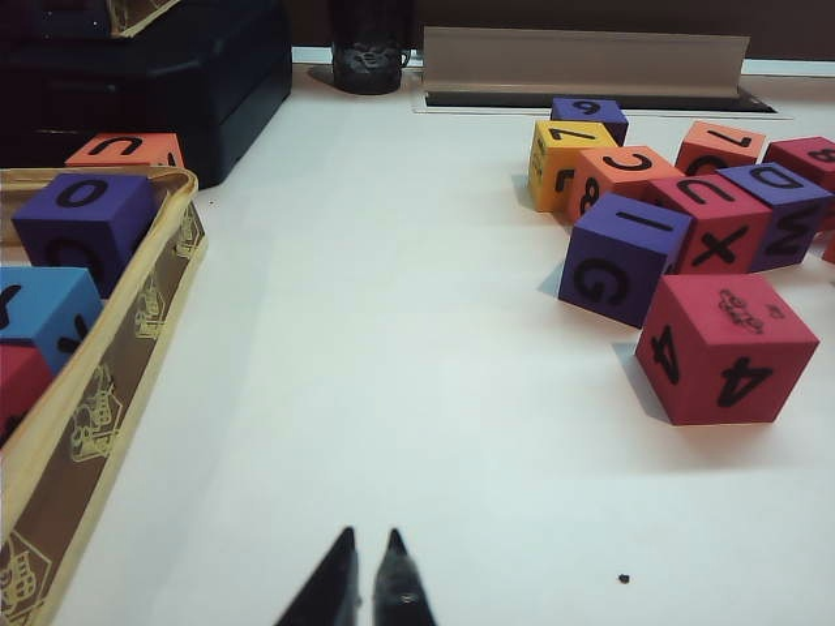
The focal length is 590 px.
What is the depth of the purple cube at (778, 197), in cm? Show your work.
Actual size ≈ 6.7 cm
Endpoints: (767, 164), (801, 260)
Size in the image = sqrt((801 - 767)^2 + (260 - 164)^2) = 102 px
Depth = focal length * actual size / size in the image = 590 * 6.7 / 102 = 38.8 cm
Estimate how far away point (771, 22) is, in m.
0.696
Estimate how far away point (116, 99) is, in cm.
39.1
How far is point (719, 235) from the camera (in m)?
0.344
